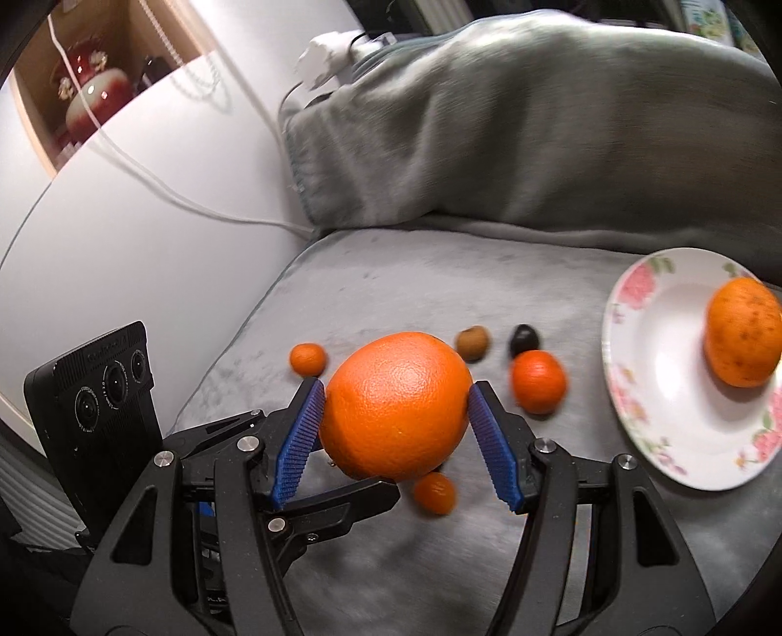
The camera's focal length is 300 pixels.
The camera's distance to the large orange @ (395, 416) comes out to one hundred four millimetres.
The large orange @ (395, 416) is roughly fifty-seven millimetres across.
